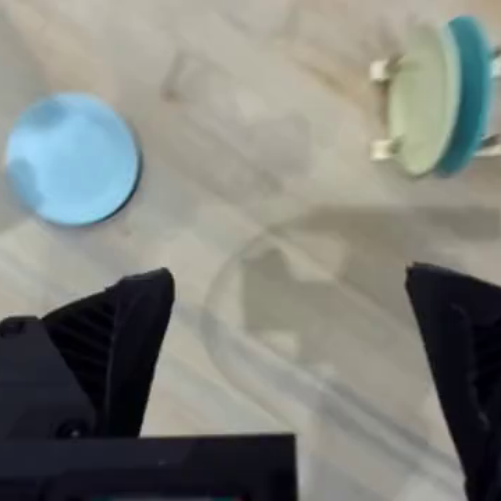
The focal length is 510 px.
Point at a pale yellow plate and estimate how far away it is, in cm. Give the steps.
Pixel: (425, 84)
Edge pixels: (410, 173), (435, 27)
Span in pixels = √((435 - 410)² + (173 - 27)²) = 148 px
Actual span ≈ 11.1 cm
Distance = focal length × actual span / span in pixels = 510 × 11.1 / 148 = 38.2 cm
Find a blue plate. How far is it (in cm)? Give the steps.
Pixel: (73, 150)
Edge pixels: (42, 100), (101, 219)
Span in pixels = √((101 - 42)² + (219 - 100)²) = 133 px
Actual span ≈ 11.7 cm
Distance = focal length × actual span / span in pixels = 510 × 11.7 / 133 = 44.9 cm
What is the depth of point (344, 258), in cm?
45.9
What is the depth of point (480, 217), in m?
0.455
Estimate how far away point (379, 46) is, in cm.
44.6
